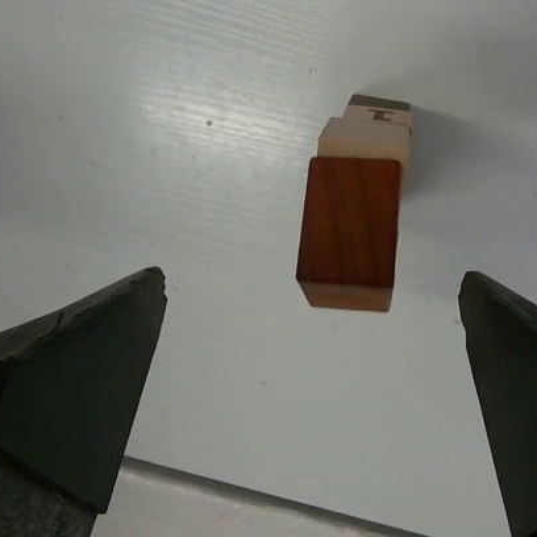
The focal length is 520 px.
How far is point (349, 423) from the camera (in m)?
0.356
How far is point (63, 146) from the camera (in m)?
0.297
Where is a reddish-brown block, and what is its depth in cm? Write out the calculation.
Pixel: (352, 202)
Opposite edges: (343, 307), (354, 158)
Size in the image = √((354 − 343)² + (307 − 158)²) = 149 px
Physical size ≈ 5.0 cm
Depth = focal length × physical size / size in the image = 520 × 5.0 / 149 = 17.4 cm
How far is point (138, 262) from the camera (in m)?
0.323
